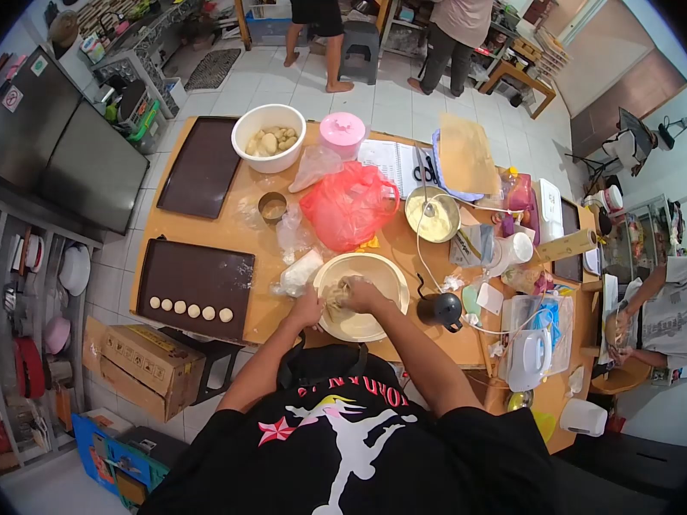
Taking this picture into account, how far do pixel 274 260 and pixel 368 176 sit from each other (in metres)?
0.354

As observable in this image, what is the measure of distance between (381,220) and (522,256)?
438 mm

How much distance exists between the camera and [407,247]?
0.747 meters

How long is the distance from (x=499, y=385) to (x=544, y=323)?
24.9 centimetres

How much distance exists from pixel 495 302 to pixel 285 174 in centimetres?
77.2

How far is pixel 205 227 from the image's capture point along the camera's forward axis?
70.9 centimetres

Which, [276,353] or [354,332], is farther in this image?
[354,332]

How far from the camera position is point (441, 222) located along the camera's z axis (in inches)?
29.05

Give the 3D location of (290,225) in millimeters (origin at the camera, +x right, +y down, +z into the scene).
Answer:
(-135, -83, 665)

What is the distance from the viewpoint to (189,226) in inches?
27.67

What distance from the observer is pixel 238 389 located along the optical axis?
1.173 ft

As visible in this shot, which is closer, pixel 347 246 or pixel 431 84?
pixel 347 246

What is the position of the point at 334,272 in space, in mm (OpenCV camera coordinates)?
(-25, 40, 709)

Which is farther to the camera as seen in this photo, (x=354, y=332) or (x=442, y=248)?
(x=442, y=248)

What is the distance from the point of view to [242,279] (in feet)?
2.221

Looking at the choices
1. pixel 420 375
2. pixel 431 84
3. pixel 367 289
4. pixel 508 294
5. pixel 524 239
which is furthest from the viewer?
pixel 431 84

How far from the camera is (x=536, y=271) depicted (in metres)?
0.637

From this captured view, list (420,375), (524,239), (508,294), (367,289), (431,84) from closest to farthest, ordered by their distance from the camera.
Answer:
(420,375), (367,289), (524,239), (508,294), (431,84)

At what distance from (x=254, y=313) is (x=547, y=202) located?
1061 mm

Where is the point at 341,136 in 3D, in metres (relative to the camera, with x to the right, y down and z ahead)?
(-0.005, -0.316, 0.639)

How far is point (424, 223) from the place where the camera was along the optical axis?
2.413 ft

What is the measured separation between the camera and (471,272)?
0.773 meters

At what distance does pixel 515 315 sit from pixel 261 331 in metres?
0.753
